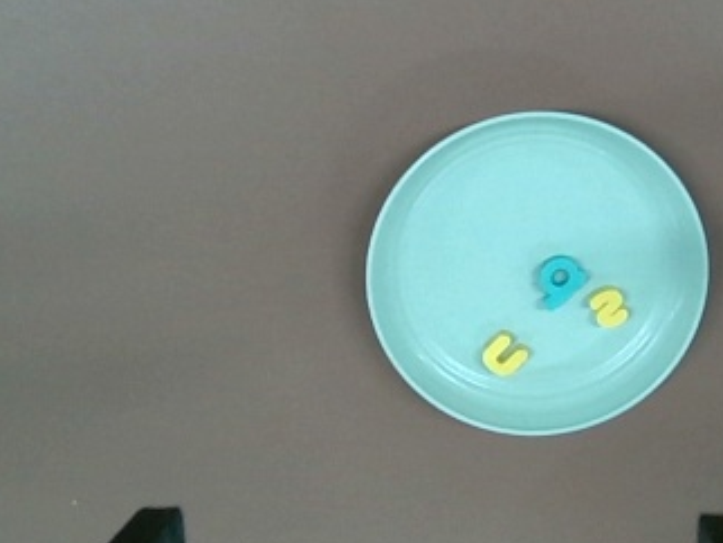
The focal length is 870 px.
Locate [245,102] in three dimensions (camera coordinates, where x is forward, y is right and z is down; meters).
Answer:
(0.505, -0.064, -0.097)

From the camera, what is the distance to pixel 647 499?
1.831 feet

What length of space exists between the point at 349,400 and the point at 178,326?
11.3 cm

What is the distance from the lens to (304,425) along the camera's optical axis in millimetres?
570

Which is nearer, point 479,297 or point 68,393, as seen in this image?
point 479,297

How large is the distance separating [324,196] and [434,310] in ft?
0.31

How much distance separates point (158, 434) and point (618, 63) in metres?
0.36

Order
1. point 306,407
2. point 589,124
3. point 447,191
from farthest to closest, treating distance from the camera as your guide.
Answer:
point 306,407
point 447,191
point 589,124

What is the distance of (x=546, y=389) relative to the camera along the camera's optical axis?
1.753ft

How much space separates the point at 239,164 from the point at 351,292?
0.10 meters

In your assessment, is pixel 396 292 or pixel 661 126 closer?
pixel 661 126

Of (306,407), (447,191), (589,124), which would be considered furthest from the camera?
(306,407)

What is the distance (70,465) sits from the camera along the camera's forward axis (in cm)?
59.8

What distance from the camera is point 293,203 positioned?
1.711 feet

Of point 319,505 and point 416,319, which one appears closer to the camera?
point 416,319

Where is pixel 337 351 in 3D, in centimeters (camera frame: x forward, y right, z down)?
(55.0, -1.3, 4.8)

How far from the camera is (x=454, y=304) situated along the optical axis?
527mm

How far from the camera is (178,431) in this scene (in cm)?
58.1

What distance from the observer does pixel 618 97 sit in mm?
476

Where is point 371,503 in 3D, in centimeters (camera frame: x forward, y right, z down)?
(58.3, 0.9, 15.1)

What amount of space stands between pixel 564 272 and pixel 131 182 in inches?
10.18

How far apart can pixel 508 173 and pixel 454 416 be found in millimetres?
151

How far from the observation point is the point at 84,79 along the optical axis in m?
0.51
